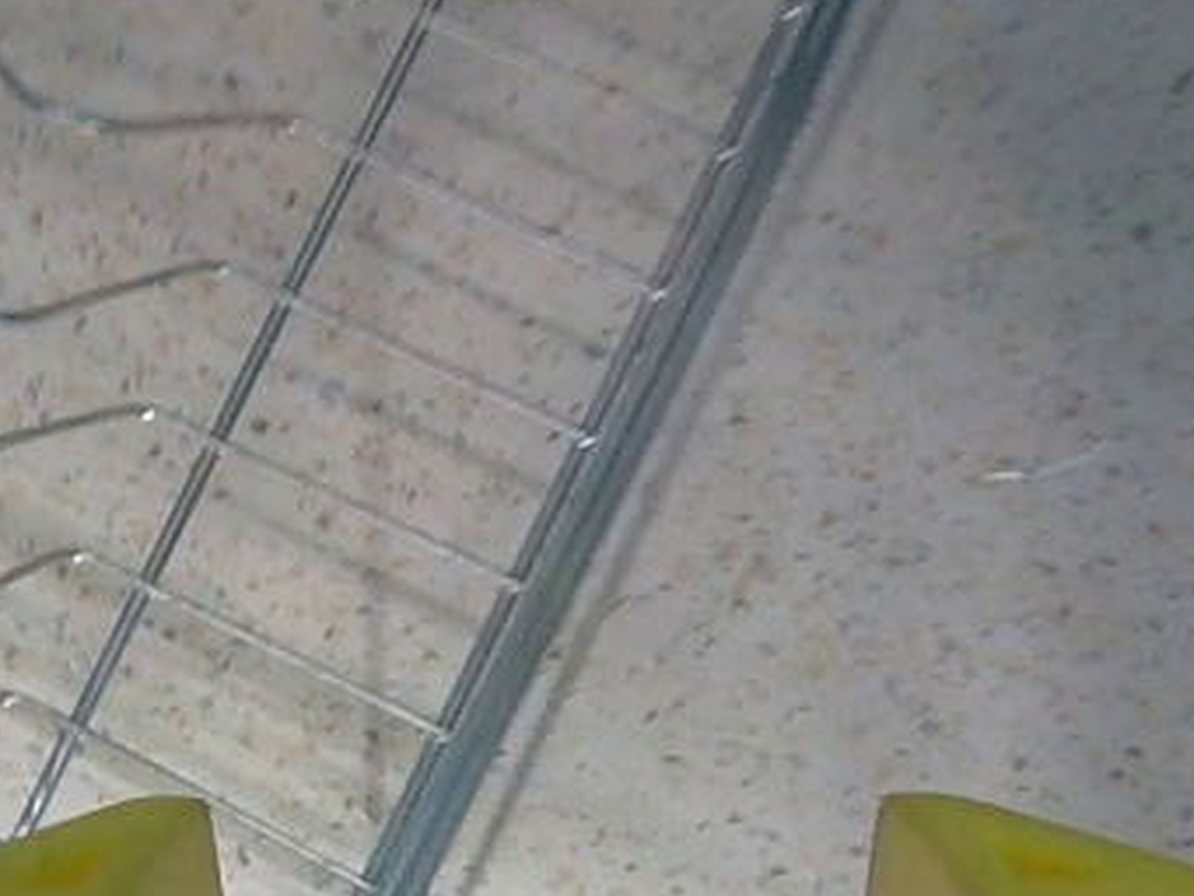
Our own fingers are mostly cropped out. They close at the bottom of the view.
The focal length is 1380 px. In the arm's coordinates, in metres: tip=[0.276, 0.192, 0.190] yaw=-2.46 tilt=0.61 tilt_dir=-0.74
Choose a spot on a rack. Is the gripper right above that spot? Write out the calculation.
Rack: at (85, 264)
Spot straight below the gripper: (635, 658)
Gap right in the image ≈ -0.116 m
Gap up in the image ≈ 0.082 m
Image right, in the arm's axes = (cos(yaw), sin(yaw)) = (cos(-2.46), sin(-2.46)) = (-0.777, -0.630)
Image up, in the arm's axes = (-sin(yaw), cos(yaw)) = (0.630, -0.777)
Move = gap right × image right + gap up × image up = -0.116 × (-0.777, -0.630) + 0.082 × (0.630, -0.777) = (0.142, 0.009) m
Goal = tip + move = (0.276, 0.192) + (0.142, 0.009) = (0.418, 0.201) m
Length of the move = √(0.142² + 0.009²) = 0.142 m
Lined up (within 0.02 m)? 0.142 ≥ 0.02, so no
